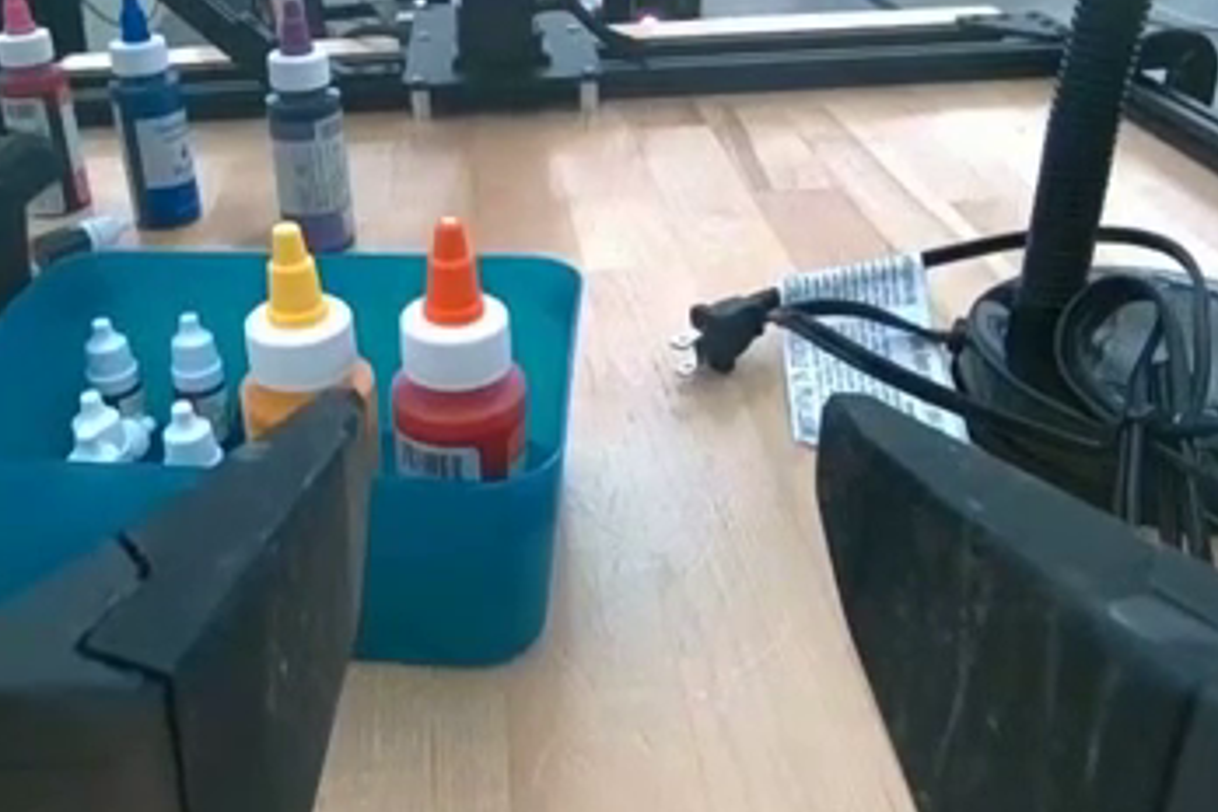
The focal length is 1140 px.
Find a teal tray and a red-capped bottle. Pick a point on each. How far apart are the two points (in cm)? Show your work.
Teal tray: pixel (12, 509), depth ≈ 28.5 cm
Red-capped bottle: pixel (463, 390), depth ≈ 27.1 cm
Offset across the image ≈ 11.8 cm
Depth offset = 28.5 - 27.1 = 1.4 cm
Distance = sqrt(offset across the image^2 + depth offset^2) = sqrt(11.8^2 + 1.4^2) = 11.9 cm
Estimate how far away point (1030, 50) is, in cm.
73.8
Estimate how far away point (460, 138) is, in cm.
69.3
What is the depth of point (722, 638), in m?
0.311
